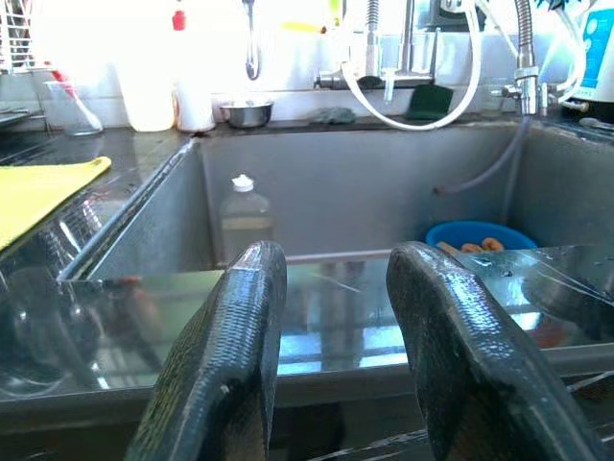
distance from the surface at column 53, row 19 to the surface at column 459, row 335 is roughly 67.9 cm
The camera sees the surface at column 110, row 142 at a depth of 51.2 cm.
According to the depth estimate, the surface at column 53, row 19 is 53.5 cm from the camera.
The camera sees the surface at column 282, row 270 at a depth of 9.1 cm.
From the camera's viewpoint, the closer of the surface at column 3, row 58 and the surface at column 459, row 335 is the surface at column 459, row 335.
